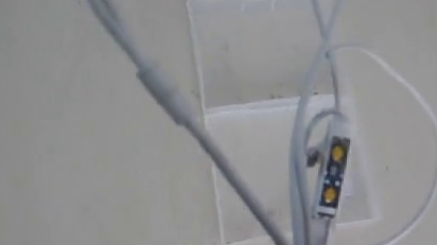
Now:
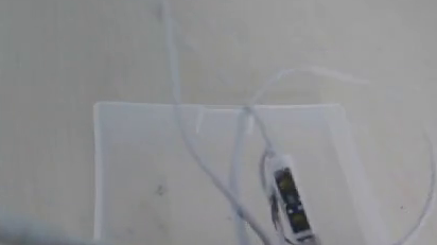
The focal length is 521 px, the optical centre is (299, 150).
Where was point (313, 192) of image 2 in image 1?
[311, 47]
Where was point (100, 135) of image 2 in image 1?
[191, 17]
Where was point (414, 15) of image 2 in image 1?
out of view
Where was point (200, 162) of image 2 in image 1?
[247, 32]
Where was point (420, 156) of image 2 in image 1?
[379, 21]
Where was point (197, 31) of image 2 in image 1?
out of view
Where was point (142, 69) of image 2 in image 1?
out of view
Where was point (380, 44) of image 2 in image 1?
out of view
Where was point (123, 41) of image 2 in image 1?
out of view
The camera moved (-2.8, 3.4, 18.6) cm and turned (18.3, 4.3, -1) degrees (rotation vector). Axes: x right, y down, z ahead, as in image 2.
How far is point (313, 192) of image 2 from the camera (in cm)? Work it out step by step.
Same point in image 1: (311, 47)
Lens distortion: small
Corrected for the turn = (311, 47) rotated by (-18.3, -4.3, 1) degrees = (272, 215)
Shift in x = 272 - 313 = -41 px
Pixels from centre = 272 - 299 = -27 px
Depth = (focal length · move right - pixels from centre · move ahead) / shift = (521 · (-2.8) - (-27) · 18.6) / (-41) = (-1458.8 - (-502.2)) / (-41) = -956.6 / (-41) = 23.3 cm
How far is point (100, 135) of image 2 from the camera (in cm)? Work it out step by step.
Same point in image 1: (191, 17)
Lens distortion: small
Corrected for the turn = (191, 17) rotated by (-18.3, -4.3, 1) degrees = (154, 183)
Shift in x = 154 - 100 = 54 px
Pixels from centre = 154 - 299 = -145 px
Depth = (focal length · move right - pixels from centre · move ahead) / shift = (521 · (-2.8) - (-145) · 18.6) / 54 = (-1458.8 - (-2697)) / 54 = 1238.2 / 54 = 22.9 cm
